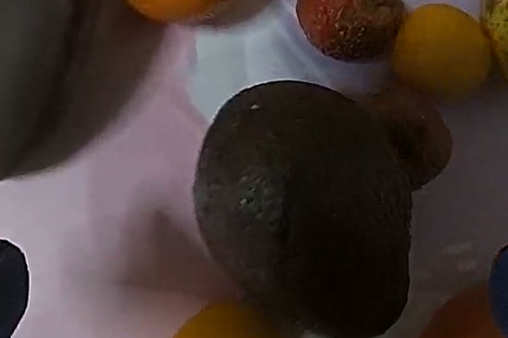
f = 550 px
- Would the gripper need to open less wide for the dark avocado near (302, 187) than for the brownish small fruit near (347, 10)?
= no
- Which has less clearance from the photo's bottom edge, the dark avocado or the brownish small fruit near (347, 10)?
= the dark avocado
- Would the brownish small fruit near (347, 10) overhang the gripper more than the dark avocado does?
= no
